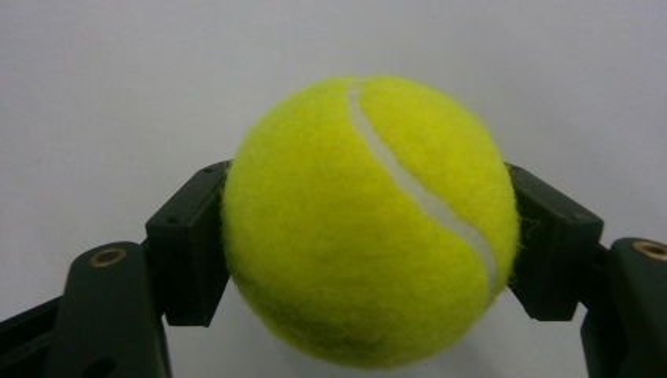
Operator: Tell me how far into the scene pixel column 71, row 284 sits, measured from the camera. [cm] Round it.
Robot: approx. 6 centimetres
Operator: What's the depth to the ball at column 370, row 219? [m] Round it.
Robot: approx. 0.06 metres
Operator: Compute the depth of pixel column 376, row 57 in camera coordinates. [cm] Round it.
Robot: approx. 17 centimetres
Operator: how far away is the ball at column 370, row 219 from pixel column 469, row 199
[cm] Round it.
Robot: approx. 2 centimetres
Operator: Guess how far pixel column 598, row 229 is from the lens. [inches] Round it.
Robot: approx. 3 inches
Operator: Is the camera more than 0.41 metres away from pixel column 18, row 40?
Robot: no
